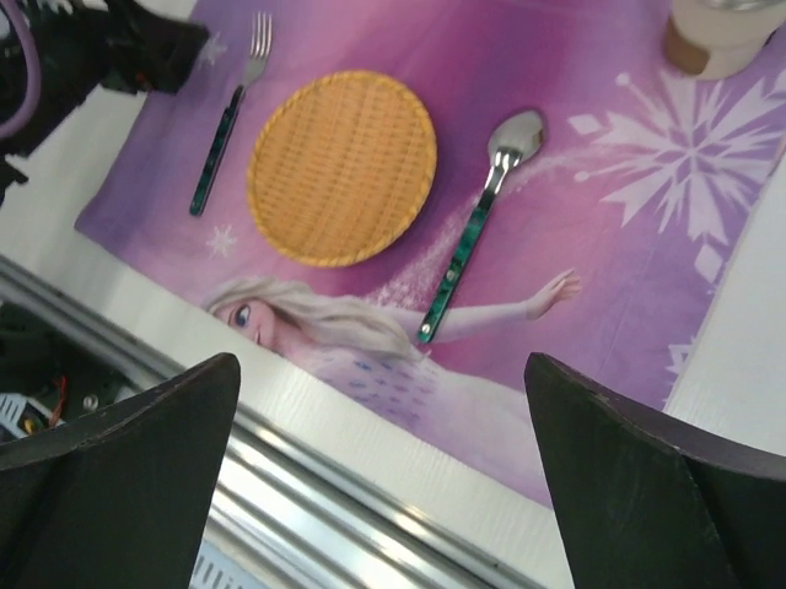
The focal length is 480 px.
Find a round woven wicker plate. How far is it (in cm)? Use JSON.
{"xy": [342, 165], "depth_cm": 42.9}
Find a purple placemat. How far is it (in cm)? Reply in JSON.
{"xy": [636, 196], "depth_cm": 35.1}
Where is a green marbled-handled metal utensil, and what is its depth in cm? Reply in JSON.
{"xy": [517, 140], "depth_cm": 38.6}
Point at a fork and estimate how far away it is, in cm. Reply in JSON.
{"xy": [263, 21], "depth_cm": 49.7}
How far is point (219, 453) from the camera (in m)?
0.133
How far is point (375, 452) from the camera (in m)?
0.382
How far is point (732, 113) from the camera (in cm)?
34.1
